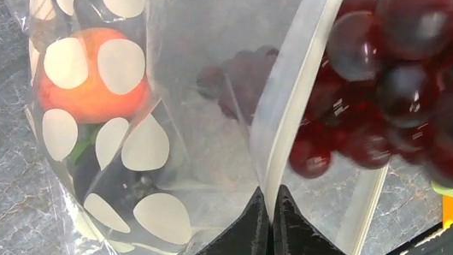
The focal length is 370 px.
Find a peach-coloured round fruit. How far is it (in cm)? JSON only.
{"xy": [93, 103], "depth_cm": 26.9}
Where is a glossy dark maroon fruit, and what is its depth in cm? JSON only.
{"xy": [418, 8], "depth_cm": 9.8}
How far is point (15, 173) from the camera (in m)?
0.257
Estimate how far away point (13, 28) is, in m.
0.250
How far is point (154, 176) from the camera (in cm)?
29.0
